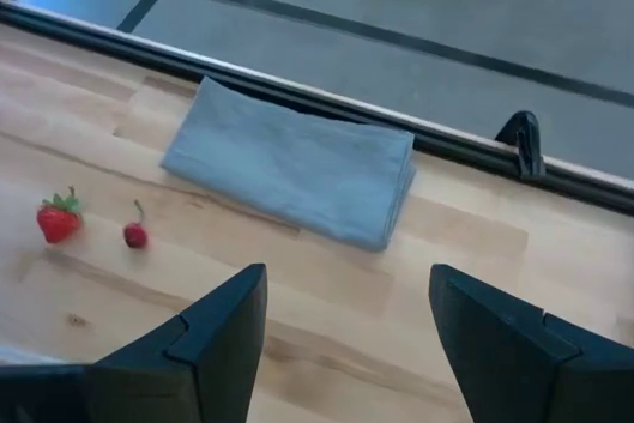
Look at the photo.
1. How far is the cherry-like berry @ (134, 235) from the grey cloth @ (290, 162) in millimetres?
approximately 165 mm
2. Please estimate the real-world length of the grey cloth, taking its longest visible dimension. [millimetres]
approximately 243 mm
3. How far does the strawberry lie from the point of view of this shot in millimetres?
approximately 351 mm
